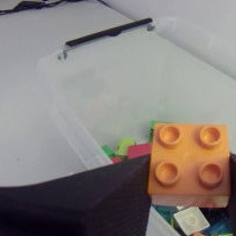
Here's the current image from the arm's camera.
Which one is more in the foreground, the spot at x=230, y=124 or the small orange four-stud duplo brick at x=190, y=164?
small orange four-stud duplo brick at x=190, y=164

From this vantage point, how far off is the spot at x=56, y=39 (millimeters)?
624

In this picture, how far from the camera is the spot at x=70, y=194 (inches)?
2.1

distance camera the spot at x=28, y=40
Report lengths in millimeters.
628

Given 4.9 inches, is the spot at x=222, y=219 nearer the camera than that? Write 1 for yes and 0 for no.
0

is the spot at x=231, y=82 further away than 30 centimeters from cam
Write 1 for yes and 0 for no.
0

